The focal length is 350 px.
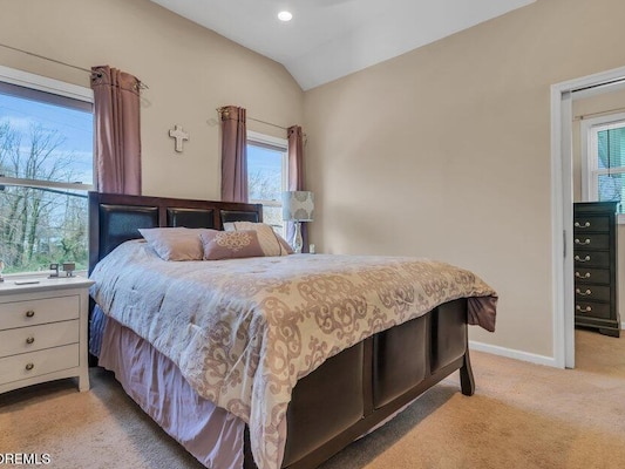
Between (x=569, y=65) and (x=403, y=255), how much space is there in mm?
2097

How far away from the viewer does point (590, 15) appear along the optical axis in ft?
8.54

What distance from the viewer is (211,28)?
11.9ft

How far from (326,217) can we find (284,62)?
204 cm

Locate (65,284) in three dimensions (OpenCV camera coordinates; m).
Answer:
(-1.58, 0.32, 2.19)

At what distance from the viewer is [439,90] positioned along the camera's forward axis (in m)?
3.38

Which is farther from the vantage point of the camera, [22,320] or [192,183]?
[192,183]

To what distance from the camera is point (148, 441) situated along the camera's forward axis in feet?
5.68

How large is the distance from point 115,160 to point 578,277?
476cm

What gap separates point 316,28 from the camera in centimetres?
368

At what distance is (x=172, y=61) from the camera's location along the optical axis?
336 cm

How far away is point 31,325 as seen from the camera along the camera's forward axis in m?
2.10

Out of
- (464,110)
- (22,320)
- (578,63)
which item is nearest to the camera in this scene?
(22,320)

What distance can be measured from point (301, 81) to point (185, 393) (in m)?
4.08

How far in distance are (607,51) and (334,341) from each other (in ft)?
9.84

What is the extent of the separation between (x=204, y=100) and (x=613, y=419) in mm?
4076

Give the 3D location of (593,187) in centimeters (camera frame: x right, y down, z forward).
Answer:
(330, -56, 408)

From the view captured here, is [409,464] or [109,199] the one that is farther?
[109,199]

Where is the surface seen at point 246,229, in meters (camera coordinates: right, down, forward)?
(-0.59, -0.05, 3.09)

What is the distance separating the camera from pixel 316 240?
14.8 feet

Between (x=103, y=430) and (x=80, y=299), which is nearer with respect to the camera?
(x=103, y=430)

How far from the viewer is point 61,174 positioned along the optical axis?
2.77 metres

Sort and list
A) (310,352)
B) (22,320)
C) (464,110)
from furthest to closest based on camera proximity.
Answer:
1. (464,110)
2. (22,320)
3. (310,352)
